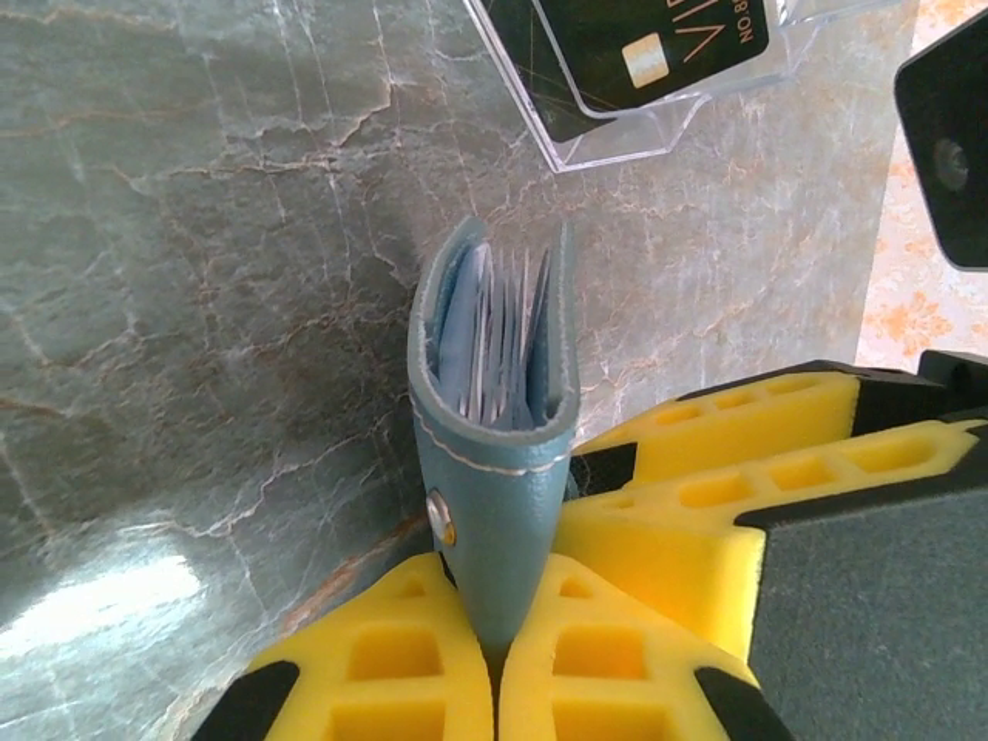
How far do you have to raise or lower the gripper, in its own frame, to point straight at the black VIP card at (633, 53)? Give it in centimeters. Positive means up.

7.8

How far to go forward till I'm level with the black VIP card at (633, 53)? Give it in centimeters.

8.9

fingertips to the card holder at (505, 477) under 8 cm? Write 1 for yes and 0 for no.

1

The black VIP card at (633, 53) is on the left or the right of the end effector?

right

